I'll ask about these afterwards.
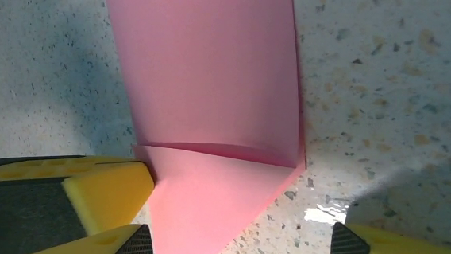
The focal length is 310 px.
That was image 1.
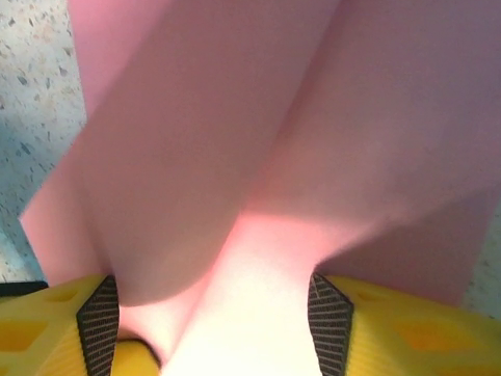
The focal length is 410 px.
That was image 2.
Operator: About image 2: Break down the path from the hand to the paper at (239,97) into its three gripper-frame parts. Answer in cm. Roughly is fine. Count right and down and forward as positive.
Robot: +0, -4, +1
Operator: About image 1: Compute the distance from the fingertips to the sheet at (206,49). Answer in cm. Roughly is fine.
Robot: 7
